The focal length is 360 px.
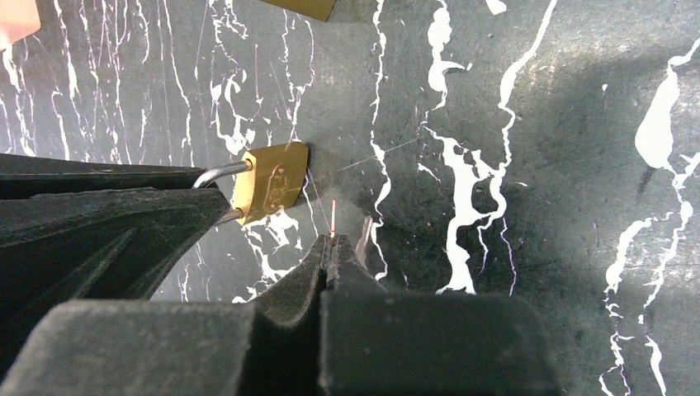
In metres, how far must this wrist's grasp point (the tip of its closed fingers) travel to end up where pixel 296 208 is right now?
0.044

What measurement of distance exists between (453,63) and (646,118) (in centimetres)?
6.2

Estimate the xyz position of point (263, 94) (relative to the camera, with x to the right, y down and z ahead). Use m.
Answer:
(-0.044, -0.054, 0.181)

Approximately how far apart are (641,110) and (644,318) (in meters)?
0.067

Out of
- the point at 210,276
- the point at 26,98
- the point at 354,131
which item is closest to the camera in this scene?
the point at 354,131

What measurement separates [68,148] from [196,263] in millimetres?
183

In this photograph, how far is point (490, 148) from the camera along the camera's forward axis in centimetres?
12.9

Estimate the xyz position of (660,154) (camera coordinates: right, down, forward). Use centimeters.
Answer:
(9.2, -1.4, 10.5)

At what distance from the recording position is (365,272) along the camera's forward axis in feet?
0.328

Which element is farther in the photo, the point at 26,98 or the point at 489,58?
the point at 26,98

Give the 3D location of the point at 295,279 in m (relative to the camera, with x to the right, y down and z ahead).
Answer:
(-0.015, 0.020, 0.094)

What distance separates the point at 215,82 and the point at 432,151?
0.426 ft

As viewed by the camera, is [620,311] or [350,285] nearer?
[350,285]

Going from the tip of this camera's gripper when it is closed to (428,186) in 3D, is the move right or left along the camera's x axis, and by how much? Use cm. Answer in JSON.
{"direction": "right", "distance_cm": 3.9}

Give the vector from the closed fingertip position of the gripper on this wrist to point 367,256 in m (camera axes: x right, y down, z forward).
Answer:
(0.016, 0.008, 0.019)

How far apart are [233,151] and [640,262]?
189 mm

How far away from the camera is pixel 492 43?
122mm

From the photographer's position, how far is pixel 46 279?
9.7 cm

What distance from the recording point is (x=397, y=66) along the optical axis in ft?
0.463

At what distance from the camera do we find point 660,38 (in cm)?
9.9

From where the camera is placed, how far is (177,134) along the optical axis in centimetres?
22.6

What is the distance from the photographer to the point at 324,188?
6.83 inches

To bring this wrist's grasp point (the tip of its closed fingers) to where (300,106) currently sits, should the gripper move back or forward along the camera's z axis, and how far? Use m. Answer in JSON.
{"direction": "forward", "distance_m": 0.021}

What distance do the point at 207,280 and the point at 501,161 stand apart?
0.203 meters

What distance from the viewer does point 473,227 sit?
139 millimetres

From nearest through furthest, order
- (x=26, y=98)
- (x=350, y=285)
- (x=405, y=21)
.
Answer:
(x=350, y=285) < (x=405, y=21) < (x=26, y=98)

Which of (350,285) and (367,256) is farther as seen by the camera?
(367,256)
